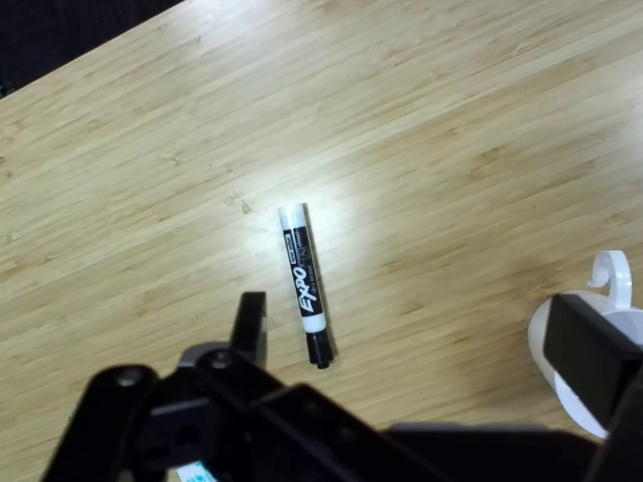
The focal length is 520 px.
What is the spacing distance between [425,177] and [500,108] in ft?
0.220

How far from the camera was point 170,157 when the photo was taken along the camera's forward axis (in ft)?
1.299

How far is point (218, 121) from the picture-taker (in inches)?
15.25

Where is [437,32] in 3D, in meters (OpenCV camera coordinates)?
(0.079, -0.142, 0.355)

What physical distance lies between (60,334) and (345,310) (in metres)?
0.237

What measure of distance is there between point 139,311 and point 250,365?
0.324m

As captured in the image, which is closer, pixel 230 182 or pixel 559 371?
pixel 559 371

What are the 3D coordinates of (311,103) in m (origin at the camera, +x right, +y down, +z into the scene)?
(-0.007, -0.099, 0.375)

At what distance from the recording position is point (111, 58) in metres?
0.399

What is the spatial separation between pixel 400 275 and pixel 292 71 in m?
0.167

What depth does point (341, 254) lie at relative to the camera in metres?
0.379

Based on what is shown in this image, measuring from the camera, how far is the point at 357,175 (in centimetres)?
37.3

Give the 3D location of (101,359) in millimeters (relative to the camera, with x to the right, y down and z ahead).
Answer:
(-179, 96, 417)

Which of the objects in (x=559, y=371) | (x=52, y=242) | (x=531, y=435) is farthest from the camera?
(x=52, y=242)

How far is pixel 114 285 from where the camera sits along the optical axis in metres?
0.411

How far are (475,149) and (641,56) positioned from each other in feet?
0.377

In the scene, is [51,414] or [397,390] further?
[51,414]

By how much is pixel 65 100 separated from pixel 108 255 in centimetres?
12.7

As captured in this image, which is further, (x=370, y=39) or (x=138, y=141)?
(x=138, y=141)

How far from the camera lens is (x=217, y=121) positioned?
0.388 metres

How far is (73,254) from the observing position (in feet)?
1.362

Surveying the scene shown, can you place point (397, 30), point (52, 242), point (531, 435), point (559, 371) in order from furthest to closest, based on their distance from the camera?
point (52, 242), point (397, 30), point (559, 371), point (531, 435)

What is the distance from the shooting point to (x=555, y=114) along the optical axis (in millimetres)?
346
